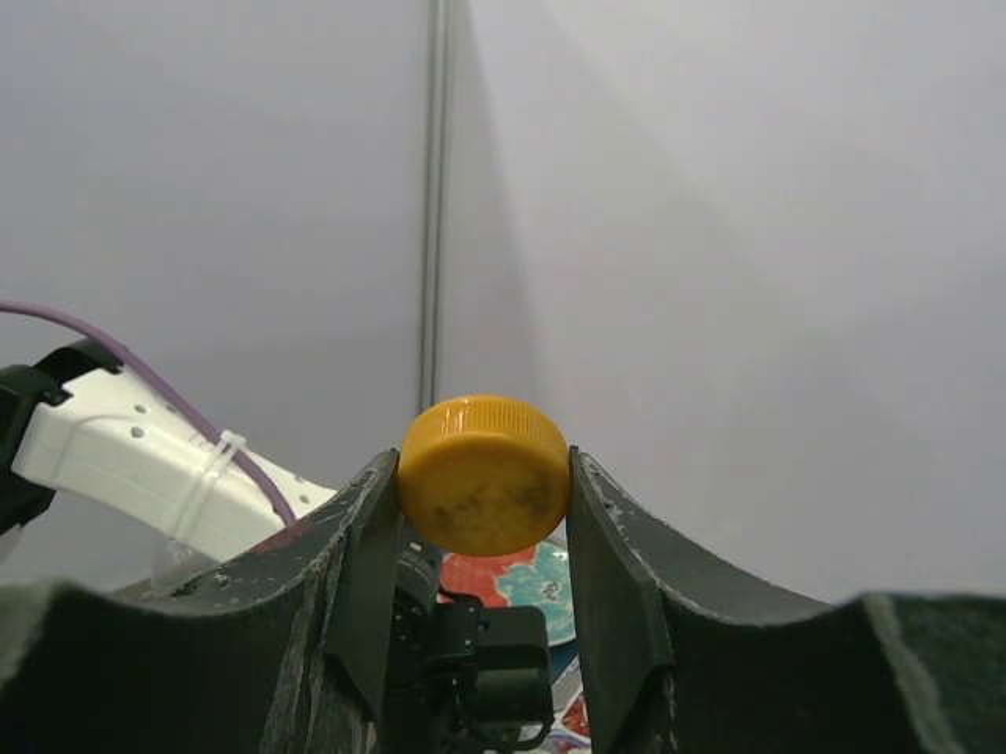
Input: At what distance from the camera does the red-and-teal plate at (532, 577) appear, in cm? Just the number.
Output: 83.3
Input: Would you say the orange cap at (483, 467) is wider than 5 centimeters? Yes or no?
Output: No.
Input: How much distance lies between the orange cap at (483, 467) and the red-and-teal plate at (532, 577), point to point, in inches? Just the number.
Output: 29.4
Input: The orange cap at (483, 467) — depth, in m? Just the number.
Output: 0.130
